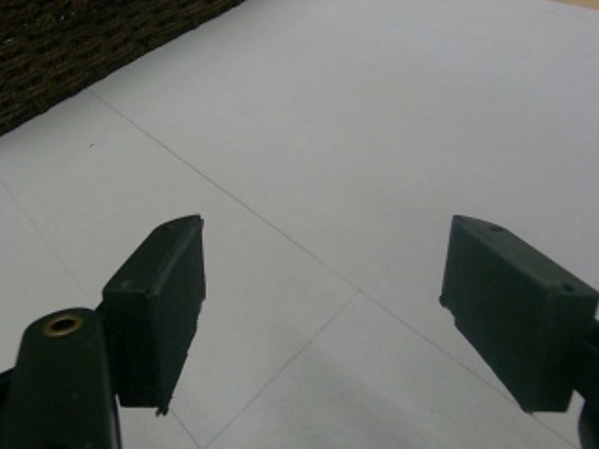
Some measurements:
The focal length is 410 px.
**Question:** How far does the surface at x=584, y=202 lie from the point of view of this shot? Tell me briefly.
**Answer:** The camera is 203mm from the surface at x=584, y=202.

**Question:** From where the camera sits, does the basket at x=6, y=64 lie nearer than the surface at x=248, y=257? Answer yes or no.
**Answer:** No

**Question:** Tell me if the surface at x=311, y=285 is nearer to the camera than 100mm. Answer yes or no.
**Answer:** No

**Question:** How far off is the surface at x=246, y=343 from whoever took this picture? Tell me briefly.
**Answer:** It's 177mm away.

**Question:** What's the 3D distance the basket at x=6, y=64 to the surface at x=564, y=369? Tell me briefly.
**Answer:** Somewhere around 355mm.

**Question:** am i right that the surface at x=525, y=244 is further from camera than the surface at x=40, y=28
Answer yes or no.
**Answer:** No

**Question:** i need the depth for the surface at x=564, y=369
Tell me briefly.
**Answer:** About 71mm.

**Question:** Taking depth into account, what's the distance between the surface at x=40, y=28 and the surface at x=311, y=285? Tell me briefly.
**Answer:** My estimate is 269mm.

